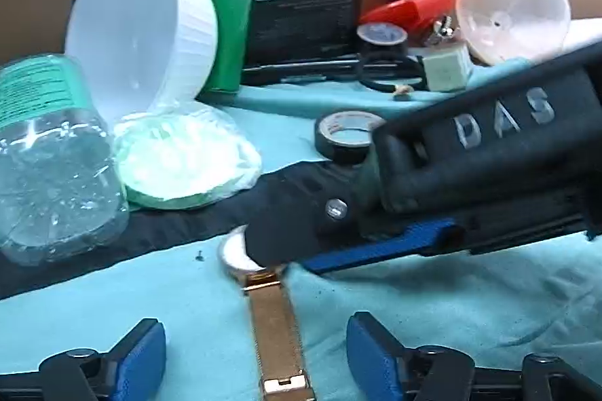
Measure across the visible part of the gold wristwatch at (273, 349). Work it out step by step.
True size: about 1.4 cm
Edge pixels: (257, 354), (300, 341)
Size in the image = sqrt((300 - 257)^2 + (354 - 341)^2) = 45 px
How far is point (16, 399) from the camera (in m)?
0.087
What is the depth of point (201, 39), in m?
0.243
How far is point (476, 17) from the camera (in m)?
0.333
